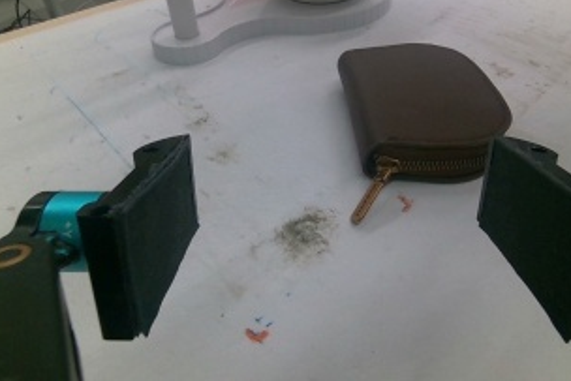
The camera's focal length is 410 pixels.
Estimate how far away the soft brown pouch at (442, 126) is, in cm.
22.2
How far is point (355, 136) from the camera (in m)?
0.231
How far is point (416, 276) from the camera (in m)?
0.180
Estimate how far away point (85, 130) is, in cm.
26.4
